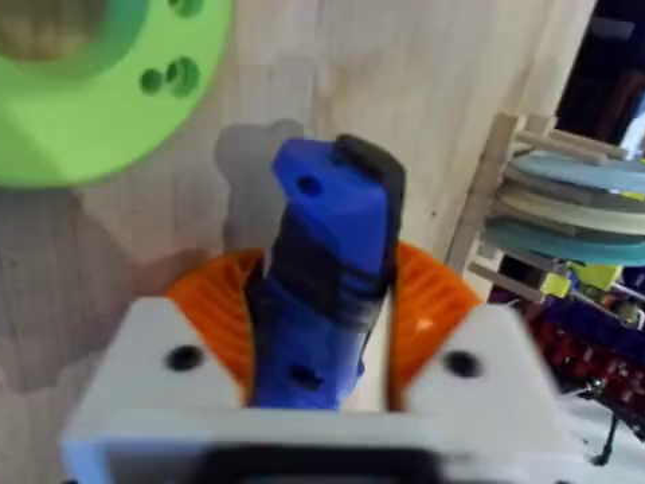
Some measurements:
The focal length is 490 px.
The z-distance from the camera to the spot at pixel (219,22) is 125 mm.
The z-distance from the camera to the spot at pixel (347,180) is 167 mm.
The z-distance from the camera to the spot at pixel (182,270) is 178 mm.
The z-distance from the camera to the blue screwdriver located at (324,276) is 176 mm.
The z-distance from the camera to the spot at pixel (98,235) is 147 mm.
The z-distance from the camera to the spot at pixel (518,412) is 110 mm.
